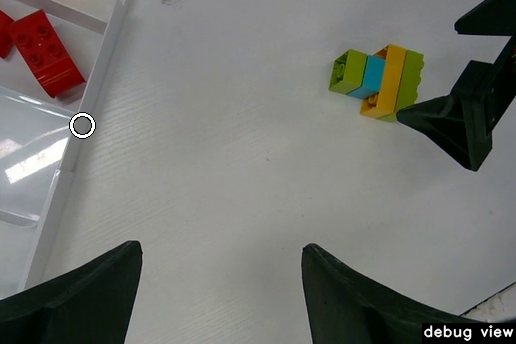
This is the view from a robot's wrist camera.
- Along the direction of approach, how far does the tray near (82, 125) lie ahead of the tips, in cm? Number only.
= 16.4
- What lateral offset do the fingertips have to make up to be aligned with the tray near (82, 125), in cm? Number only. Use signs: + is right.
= -12.6
